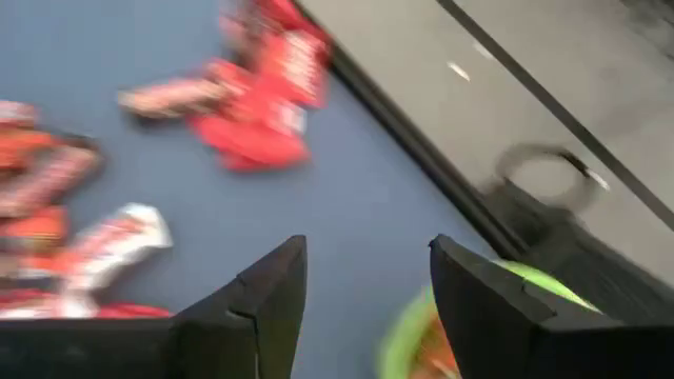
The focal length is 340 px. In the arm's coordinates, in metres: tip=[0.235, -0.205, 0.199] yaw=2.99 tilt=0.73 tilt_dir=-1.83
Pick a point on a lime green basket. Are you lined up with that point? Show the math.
Lime green basket: at (396, 354)
Spot straight below the gripper: (329, 295)
Error right in the picture: about 0.031 m
Error up in the picture: about -0.039 m
Picture right, in the arm's axes = (cos(yaw), sin(yaw)) = (cos(2.99), sin(2.99)) = (-0.989, 0.151)
Picture up, in the arm's axes = (-sin(yaw), cos(yaw)) = (-0.151, -0.989)
Move = error right * picture right + error up * picture up = 0.031 * (-0.989, 0.151) + (-0.039) * (-0.151, -0.989) = (-0.025, 0.043) m
New position = tip + move = (0.235, -0.205) + (-0.025, 0.043) = (0.210, -0.162) m
Distance to move = sqrt((-0.025)^2 + 0.043^2) = 0.050 m
Lined up (within 0.02 m)? 0.050 >= 0.02, so no
